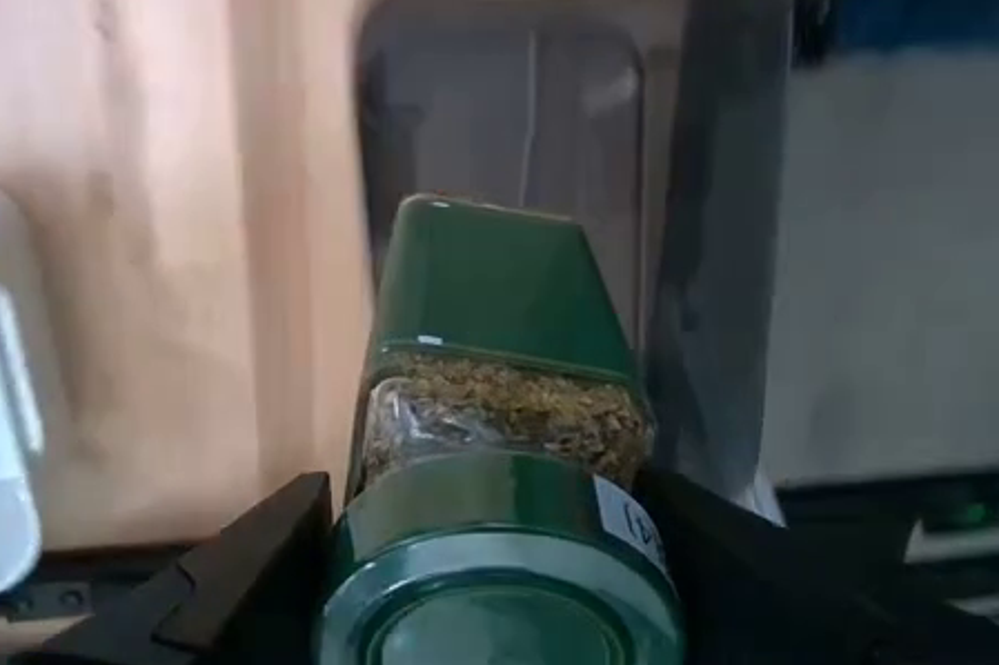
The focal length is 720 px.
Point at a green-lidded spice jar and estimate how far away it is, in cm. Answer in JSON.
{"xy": [503, 639], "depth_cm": 8.2}
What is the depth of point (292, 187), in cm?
29.0
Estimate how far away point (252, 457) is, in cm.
32.5
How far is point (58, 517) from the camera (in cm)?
31.8
